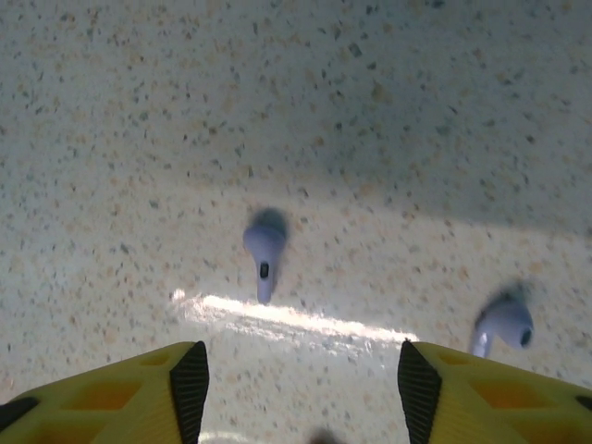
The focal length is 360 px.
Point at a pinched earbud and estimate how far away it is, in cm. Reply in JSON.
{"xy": [506, 318], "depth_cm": 12.4}
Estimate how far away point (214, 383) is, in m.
0.168
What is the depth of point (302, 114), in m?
0.130
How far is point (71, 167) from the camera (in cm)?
15.3
